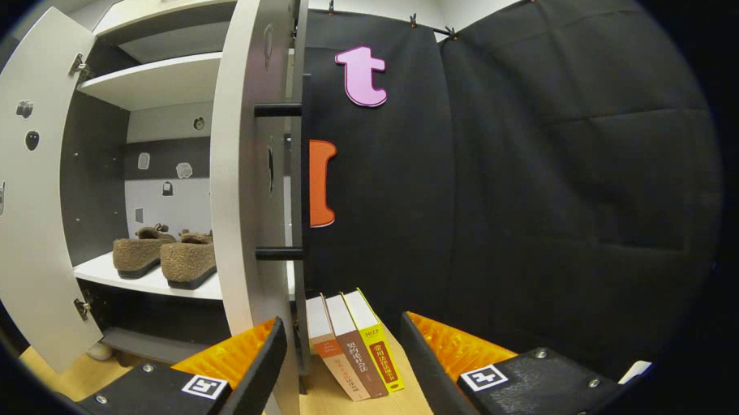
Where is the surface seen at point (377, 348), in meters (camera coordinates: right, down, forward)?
(0.024, 0.289, 0.408)

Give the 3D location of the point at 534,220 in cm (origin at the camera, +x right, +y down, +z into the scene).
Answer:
(52.2, 5.3, 70.0)

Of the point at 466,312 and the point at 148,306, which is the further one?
the point at 466,312

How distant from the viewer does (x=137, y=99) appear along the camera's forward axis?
0.40m

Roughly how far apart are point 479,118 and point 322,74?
60.3 cm

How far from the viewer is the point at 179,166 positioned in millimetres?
557

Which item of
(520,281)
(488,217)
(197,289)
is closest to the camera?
(197,289)

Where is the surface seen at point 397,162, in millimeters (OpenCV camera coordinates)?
(99, -171, 864)

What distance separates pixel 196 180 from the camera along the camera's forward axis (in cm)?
57.8

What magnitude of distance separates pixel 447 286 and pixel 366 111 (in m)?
0.80

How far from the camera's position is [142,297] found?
53.9 centimetres

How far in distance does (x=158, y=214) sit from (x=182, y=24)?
582 millimetres

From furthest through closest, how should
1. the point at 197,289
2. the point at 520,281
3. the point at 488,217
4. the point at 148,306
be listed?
the point at 488,217 > the point at 520,281 > the point at 148,306 > the point at 197,289

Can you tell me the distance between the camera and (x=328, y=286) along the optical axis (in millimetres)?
805

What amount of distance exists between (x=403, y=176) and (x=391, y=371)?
2.191 ft

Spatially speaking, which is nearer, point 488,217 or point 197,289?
point 197,289

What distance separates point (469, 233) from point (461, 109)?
0.55m

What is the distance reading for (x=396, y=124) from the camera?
86.0cm

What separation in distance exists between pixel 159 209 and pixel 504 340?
1.21m

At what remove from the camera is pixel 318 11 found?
2.547 ft

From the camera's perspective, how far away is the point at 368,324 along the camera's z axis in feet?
1.32

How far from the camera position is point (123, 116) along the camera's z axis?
1.440 feet
